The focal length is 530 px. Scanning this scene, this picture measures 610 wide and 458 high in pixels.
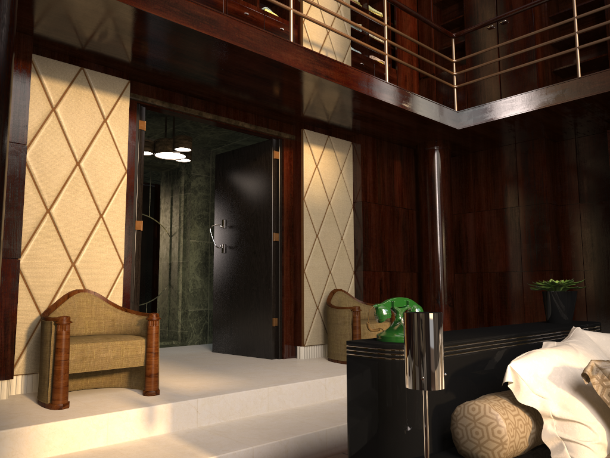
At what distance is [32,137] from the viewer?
9.62 feet

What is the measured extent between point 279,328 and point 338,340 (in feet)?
1.71

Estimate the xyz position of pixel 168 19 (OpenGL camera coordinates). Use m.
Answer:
(-0.70, 1.08, -2.73)

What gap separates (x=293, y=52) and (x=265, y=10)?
1.29 m

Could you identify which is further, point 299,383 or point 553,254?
point 553,254

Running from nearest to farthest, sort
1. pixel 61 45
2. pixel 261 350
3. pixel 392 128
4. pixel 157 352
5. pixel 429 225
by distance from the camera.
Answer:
1. pixel 157 352
2. pixel 61 45
3. pixel 261 350
4. pixel 392 128
5. pixel 429 225

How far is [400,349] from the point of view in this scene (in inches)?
58.9

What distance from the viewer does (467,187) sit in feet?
17.7

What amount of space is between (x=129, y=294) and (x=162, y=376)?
22.0 inches

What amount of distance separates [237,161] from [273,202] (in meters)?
0.60

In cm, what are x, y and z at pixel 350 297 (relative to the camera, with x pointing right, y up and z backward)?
(38, -57, -438)

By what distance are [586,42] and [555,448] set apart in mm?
4598

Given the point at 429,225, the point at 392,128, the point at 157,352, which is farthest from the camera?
the point at 429,225

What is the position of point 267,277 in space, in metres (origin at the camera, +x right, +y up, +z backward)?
(-0.31, -0.39, -4.26)

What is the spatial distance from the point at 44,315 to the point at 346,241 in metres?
2.59

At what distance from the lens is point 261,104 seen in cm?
396

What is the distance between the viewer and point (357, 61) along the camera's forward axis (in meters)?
5.01

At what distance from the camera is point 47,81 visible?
301 cm

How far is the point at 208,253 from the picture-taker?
18.0 ft

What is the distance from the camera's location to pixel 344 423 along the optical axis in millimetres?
2707

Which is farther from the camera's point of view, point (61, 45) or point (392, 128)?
point (392, 128)

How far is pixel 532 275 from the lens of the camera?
4837mm
